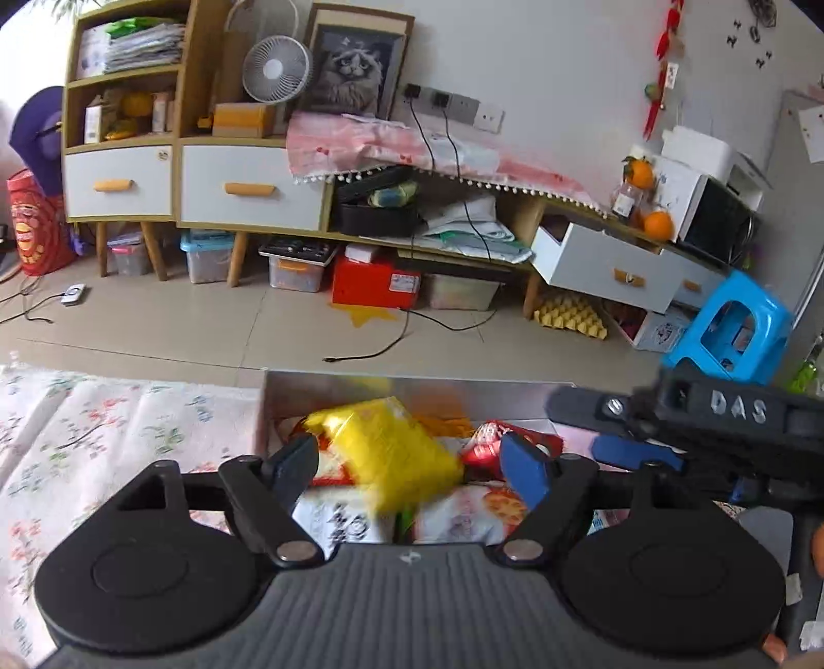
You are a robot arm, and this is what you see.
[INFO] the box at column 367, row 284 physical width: 13 cm
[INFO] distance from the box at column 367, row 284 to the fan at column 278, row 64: 63 cm
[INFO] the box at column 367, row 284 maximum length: 23 cm
